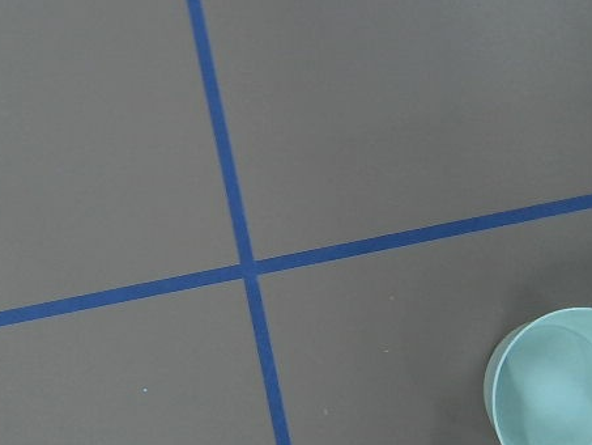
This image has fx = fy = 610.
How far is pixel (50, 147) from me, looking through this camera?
In camera coordinates, pixel (50, 147) has a depth of 43.0 cm.
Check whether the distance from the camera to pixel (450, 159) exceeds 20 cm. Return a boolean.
true
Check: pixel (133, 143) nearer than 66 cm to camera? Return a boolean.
true
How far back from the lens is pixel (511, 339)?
Pixel (511, 339) sits 41.1 cm from the camera.
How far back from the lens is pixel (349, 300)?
The distance between the lens and pixel (349, 300) is 43.7 cm.
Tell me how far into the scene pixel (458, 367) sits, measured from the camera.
Pixel (458, 367) has a depth from the camera of 44.0 cm.
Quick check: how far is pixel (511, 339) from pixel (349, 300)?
Measured point to point, pixel (511, 339) and pixel (349, 300) are 11.1 cm apart.
